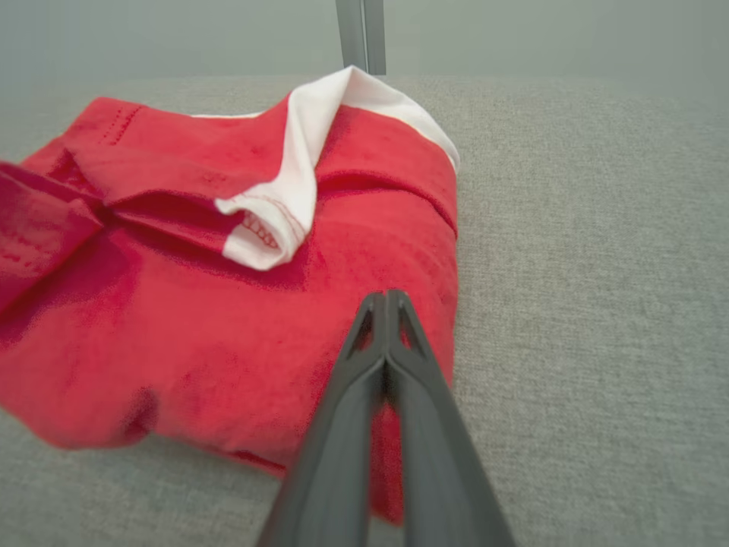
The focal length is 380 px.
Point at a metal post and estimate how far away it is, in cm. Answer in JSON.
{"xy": [360, 34], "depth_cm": 60.4}
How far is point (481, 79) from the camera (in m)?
0.313
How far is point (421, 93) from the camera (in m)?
0.290
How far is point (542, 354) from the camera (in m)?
0.127
